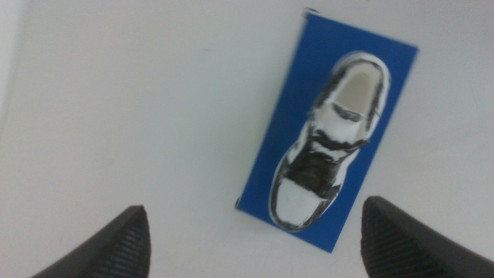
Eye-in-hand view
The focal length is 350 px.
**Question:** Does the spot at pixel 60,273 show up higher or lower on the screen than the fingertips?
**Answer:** Lower

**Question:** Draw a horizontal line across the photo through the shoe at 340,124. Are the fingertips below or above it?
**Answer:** Below

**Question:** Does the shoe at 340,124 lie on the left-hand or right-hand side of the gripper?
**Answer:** Right

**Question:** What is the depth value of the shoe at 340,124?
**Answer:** 10.2 inches

